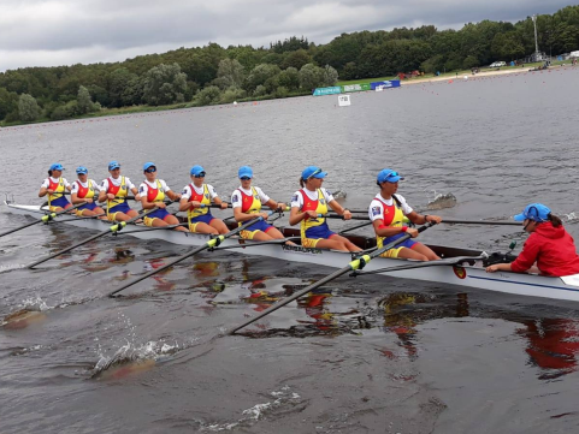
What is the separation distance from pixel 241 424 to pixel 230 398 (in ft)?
2.35

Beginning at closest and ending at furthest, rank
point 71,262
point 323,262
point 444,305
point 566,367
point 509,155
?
point 566,367, point 444,305, point 323,262, point 71,262, point 509,155

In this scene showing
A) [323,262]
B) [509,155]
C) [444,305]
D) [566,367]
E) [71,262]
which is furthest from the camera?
[509,155]

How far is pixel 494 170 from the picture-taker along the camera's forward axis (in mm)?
21692

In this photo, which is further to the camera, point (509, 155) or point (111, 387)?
point (509, 155)

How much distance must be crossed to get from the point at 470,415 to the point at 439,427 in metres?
0.37

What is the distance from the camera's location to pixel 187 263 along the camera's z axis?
14.3 metres

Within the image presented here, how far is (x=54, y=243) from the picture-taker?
18.5m

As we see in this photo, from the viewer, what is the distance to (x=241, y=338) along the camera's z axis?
30.9 feet

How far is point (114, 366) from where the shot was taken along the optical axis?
874cm

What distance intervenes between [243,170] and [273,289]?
2.91 m

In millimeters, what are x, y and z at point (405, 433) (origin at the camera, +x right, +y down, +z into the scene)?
(1131, 2117, 6360)

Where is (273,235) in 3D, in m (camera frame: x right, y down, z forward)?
(-0.33, 0.38, 13.48)

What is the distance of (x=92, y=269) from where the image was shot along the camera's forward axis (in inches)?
576

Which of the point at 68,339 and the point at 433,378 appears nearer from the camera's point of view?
the point at 433,378

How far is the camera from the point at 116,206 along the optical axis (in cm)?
1806

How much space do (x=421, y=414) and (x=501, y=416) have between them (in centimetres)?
78

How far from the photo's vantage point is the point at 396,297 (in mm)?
10309

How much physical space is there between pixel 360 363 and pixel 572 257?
3.40m

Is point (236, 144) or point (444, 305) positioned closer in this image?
point (444, 305)

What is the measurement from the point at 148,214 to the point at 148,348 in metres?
7.71

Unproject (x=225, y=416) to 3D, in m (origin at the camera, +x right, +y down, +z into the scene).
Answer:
(-0.70, 2.18, 7.10)

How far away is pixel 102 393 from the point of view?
26.4 feet
